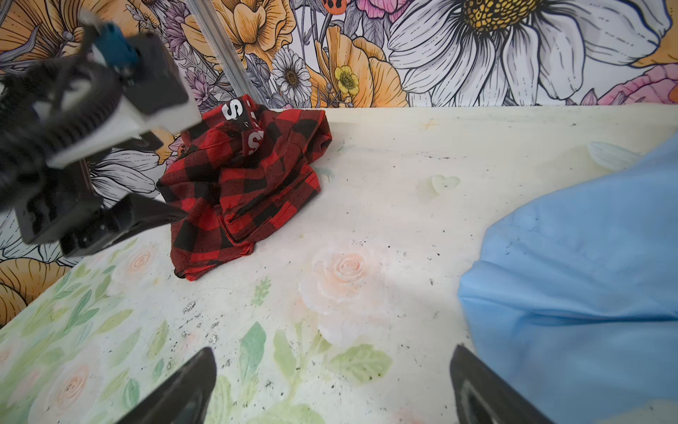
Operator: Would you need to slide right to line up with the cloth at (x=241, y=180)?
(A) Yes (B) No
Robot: (B) No
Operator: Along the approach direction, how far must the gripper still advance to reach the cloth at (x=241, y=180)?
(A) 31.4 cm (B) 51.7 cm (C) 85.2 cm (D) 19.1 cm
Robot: (A) 31.4 cm
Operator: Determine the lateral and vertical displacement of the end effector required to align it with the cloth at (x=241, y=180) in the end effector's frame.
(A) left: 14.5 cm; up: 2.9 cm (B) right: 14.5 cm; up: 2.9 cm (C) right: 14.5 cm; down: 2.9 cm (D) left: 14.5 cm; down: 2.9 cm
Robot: (D) left: 14.5 cm; down: 2.9 cm
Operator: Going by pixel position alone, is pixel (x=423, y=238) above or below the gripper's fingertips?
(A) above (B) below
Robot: (A) above
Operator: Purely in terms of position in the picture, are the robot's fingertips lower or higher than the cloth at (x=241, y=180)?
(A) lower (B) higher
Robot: (A) lower
